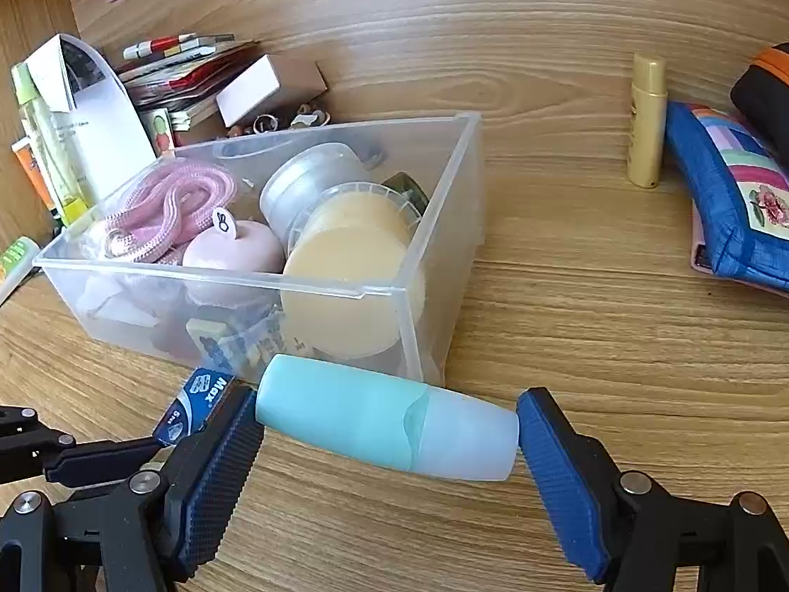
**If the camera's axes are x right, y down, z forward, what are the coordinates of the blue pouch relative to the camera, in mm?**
(180, -36, 154)

